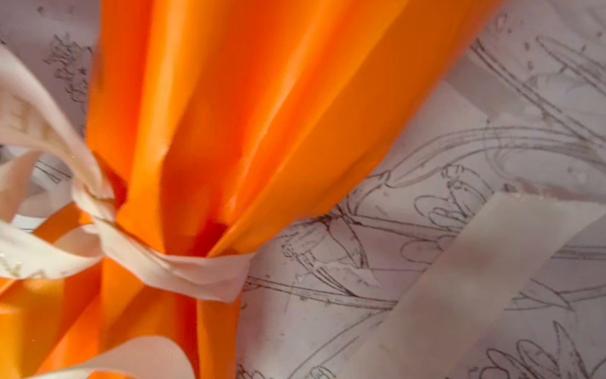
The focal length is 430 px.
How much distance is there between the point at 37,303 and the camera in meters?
0.122

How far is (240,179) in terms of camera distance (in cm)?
11.8

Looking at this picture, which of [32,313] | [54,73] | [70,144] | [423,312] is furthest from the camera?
[54,73]

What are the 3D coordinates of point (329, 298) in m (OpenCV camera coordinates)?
(0.008, 0.038, 0.171)

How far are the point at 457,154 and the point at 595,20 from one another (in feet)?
0.190

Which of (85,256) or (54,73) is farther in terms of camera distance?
(54,73)

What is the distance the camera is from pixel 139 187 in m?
0.101

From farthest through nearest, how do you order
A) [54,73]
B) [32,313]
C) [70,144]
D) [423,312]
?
[54,73] > [423,312] > [32,313] > [70,144]

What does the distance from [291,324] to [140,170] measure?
0.096 meters

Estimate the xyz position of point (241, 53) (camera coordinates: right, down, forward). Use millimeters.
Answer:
(-15, -29, 99)

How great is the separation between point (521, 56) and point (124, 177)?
5.58 inches

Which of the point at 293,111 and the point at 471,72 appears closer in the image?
the point at 293,111

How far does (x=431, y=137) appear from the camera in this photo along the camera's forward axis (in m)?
0.174

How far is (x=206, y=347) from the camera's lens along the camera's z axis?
0.428 ft

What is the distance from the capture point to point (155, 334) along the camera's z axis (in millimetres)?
120

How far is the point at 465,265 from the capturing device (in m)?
0.169

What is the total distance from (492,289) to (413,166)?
0.149 feet

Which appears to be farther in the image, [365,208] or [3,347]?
[365,208]

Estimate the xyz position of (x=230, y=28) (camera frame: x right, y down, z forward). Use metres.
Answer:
(-0.016, -0.033, 0.093)

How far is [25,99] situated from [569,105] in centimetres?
17.0

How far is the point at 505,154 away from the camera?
0.563ft

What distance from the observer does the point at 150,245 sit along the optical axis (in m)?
0.111

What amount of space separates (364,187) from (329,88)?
71 millimetres
